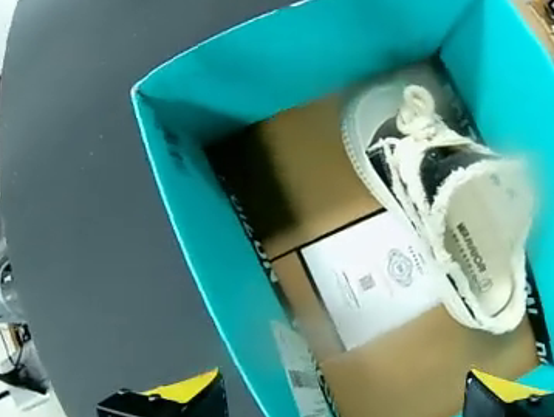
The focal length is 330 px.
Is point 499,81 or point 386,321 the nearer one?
point 499,81

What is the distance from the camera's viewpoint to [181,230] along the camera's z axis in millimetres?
184

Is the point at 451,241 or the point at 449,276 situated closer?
the point at 449,276

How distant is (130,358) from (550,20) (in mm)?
1868

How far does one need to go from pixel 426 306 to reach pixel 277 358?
176mm

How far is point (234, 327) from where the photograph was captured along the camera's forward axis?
18.2 cm

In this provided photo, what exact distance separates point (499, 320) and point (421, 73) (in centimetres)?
27.5

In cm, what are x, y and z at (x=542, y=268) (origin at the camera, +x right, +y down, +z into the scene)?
(25.6, 5.0, 23.7)

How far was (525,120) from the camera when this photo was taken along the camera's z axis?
211mm

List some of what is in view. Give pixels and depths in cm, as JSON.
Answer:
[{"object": "brown cardboard floor", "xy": [302, 174], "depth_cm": 33.1}, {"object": "white sheet", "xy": [370, 284], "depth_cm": 31.0}]

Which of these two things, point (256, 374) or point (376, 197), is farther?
point (376, 197)

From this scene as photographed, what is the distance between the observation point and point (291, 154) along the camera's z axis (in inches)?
13.18

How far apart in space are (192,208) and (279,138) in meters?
0.156

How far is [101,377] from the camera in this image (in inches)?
13.34

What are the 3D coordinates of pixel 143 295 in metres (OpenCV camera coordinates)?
(-0.156, 0.090, 0.341)

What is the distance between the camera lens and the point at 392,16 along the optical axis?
0.224 m

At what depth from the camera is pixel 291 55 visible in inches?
9.62

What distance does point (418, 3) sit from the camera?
211mm
